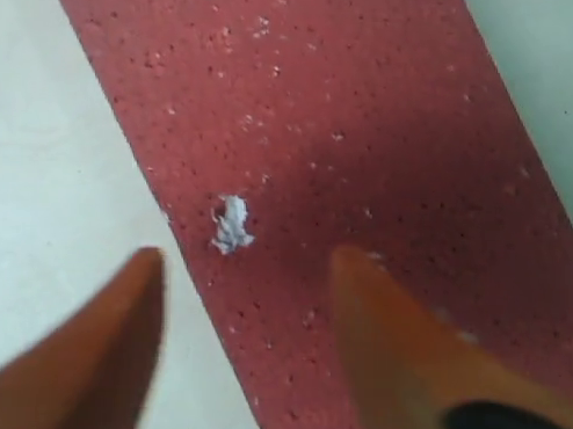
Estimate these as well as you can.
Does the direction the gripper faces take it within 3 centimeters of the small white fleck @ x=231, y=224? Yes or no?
yes
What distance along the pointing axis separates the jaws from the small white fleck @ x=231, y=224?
About 4.8 centimeters, forward only.
